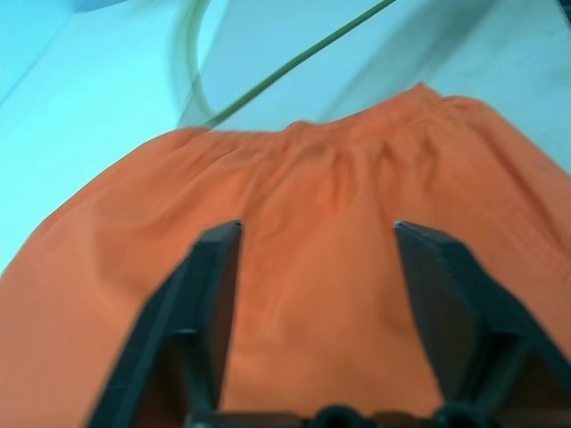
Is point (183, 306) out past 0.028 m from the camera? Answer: Yes.
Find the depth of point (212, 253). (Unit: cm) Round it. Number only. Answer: 8
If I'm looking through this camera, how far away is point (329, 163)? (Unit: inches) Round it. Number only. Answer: 10
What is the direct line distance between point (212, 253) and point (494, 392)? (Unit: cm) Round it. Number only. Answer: 6
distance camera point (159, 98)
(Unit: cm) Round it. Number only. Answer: 45
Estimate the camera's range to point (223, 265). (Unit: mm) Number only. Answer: 77
